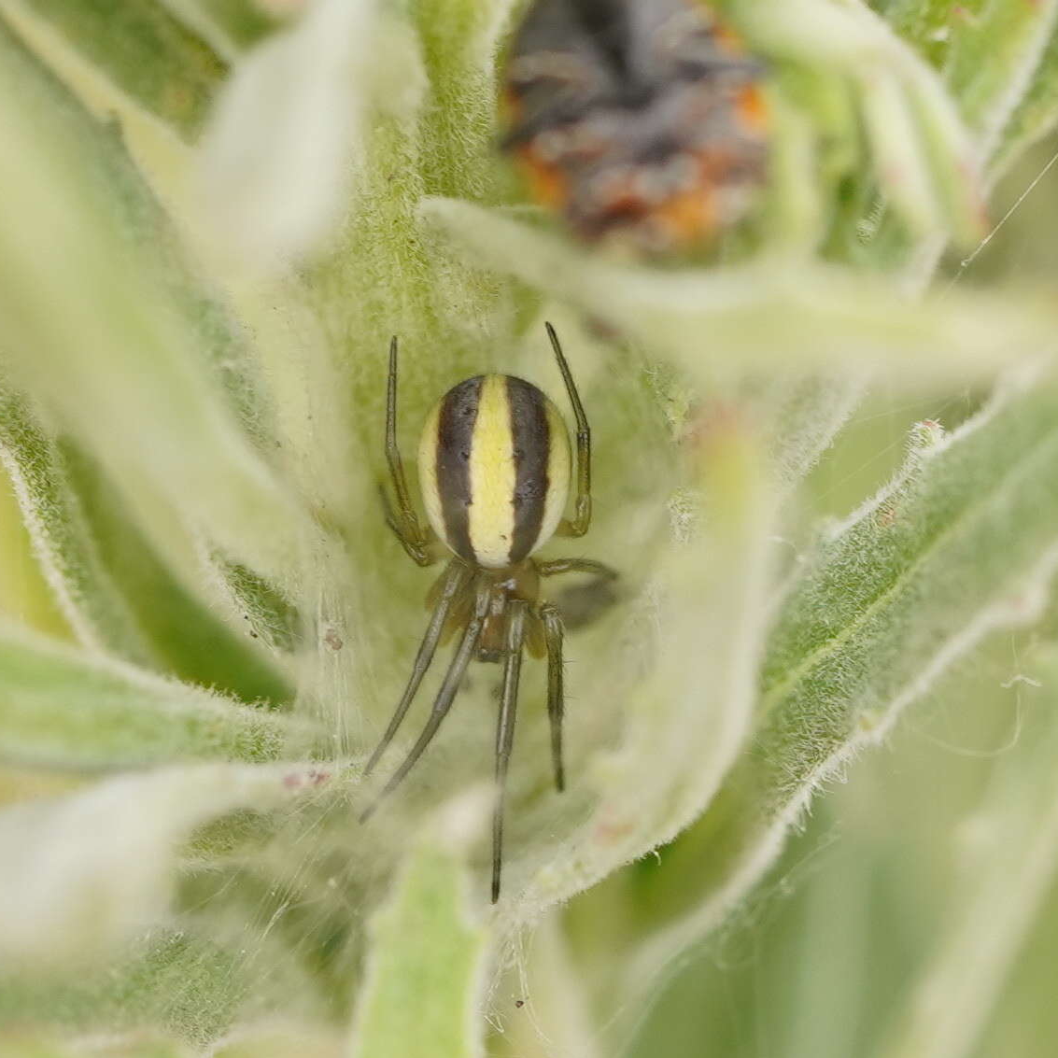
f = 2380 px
> Estimate how far from the lens the green plant leaf near (x=764, y=309) is. Roughly is fine.
4 cm.
> Estimate the camera's range to the spider near (x=490, y=547). Roughly is fine.
6 cm.
> Taking depth into account, what's the distance between the green plant leaf near (x=764, y=309) and the spider near (x=490, y=547)? Roughly is fine.
2 cm.
> Depth to the spot at (x=196, y=608), please. Roughly is fine.
6 cm.
> what is distance between the spot at (x=1000, y=550) and the spot at (x=100, y=290)
Roughly is fine.
2 cm.
